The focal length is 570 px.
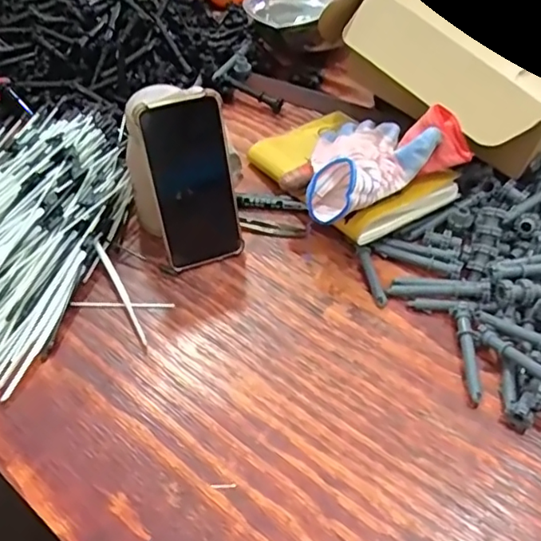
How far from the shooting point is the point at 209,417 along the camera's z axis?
1.538 ft

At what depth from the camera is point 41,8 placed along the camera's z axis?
816mm

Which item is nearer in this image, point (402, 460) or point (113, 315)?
point (402, 460)

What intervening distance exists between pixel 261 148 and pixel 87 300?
0.28m

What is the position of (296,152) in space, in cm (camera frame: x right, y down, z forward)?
(3.2, -14.7, 70.4)

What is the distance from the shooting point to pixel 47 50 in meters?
0.76

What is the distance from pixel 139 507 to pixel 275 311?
8.27 inches

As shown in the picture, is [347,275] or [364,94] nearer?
[347,275]

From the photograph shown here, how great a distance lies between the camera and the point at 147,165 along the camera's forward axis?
1.702ft

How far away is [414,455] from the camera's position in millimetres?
445

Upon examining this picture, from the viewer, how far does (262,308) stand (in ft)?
1.79

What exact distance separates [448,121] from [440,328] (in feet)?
0.70

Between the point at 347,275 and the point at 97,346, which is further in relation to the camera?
the point at 347,275

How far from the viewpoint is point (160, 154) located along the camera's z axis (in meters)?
0.51

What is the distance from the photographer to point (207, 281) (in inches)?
22.23

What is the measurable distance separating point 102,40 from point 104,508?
23.63 inches

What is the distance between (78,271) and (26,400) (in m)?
0.13

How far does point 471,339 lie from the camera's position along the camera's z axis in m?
0.50

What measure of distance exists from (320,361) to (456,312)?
0.14 m

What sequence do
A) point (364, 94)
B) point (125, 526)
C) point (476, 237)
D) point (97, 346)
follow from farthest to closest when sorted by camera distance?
point (364, 94) → point (476, 237) → point (97, 346) → point (125, 526)

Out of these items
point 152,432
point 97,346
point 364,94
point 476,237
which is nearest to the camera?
point 152,432

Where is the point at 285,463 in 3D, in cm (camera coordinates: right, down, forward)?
(1.1, 14.9, 43.9)

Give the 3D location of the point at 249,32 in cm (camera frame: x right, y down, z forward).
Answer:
(-3.3, -36.9, 88.0)
